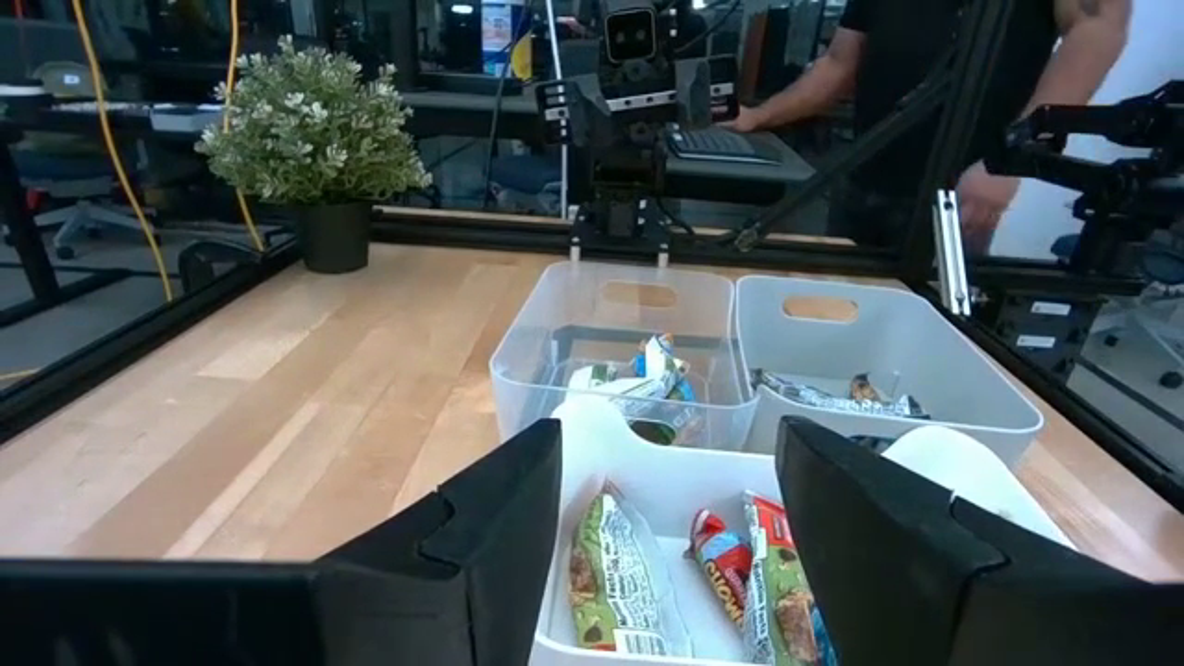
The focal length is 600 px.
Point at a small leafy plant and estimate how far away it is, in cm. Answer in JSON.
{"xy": [315, 147], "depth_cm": 54.9}
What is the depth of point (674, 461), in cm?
29.5
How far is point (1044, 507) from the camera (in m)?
0.363
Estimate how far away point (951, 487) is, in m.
0.273
